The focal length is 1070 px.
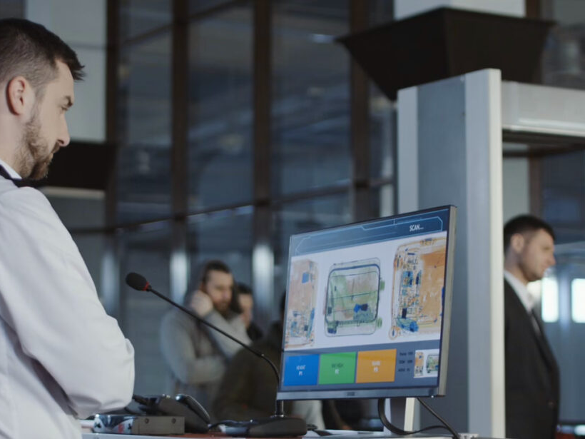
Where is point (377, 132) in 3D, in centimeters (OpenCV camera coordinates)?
(51, -52, 647)

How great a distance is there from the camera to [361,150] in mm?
6524

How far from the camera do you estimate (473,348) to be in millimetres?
2637

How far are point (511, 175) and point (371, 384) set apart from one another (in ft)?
11.8

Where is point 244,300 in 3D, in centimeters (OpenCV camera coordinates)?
(-27, 46, 611)

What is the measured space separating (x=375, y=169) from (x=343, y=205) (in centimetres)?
38

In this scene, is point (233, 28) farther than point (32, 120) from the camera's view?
Yes

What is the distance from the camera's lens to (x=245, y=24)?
788 centimetres

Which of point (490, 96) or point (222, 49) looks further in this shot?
point (222, 49)

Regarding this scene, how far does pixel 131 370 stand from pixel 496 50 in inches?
98.3

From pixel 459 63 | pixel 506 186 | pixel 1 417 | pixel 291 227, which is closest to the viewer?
pixel 1 417

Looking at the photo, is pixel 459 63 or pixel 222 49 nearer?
pixel 459 63

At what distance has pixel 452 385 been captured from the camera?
2.69 m

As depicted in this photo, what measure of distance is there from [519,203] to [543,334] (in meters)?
1.86

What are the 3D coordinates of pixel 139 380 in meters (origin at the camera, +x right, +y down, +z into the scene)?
(-1.26, 1.33, 8.84)

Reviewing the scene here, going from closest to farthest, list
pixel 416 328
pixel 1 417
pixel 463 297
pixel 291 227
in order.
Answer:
pixel 1 417 → pixel 416 328 → pixel 463 297 → pixel 291 227

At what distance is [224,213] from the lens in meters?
7.92

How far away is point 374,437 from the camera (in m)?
2.11

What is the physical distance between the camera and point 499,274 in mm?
2636

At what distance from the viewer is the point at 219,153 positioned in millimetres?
8067

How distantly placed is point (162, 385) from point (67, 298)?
729 cm

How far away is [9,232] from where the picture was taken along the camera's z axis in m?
1.61

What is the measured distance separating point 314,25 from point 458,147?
14.7ft
